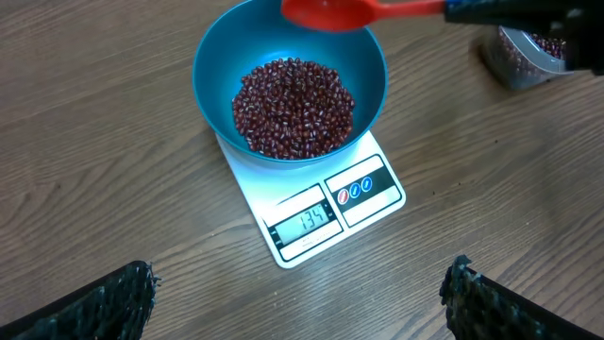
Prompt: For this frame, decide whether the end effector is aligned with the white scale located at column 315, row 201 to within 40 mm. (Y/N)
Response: N

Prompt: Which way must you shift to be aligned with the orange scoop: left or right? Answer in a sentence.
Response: From the hand's current position, the orange scoop is to the right.

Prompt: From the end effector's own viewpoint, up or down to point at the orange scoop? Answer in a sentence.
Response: Seen from the hand camera, aiming at the orange scoop calls for a shift up.

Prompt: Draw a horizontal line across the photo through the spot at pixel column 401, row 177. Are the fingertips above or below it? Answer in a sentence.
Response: In the photo, the fingertips are below the spot at pixel column 401, row 177.

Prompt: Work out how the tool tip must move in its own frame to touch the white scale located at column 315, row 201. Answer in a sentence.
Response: The hand-frame displacement from the fingertips to the white scale located at column 315, row 201 is 13 mm to the right, 97 mm down and 201 mm forward.

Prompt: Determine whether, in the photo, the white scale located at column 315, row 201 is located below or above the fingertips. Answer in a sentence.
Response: In the photo, the white scale located at column 315, row 201 is above the fingertips.

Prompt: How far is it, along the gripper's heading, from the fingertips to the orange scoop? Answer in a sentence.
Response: The remaining forward travel before the fingers are even with the orange scoop is 173 mm.

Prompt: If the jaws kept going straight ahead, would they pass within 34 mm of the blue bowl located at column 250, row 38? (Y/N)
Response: N

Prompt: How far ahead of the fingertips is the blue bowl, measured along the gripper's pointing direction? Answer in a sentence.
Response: The remaining forward travel before the fingers are even with the blue bowl is 269 mm.

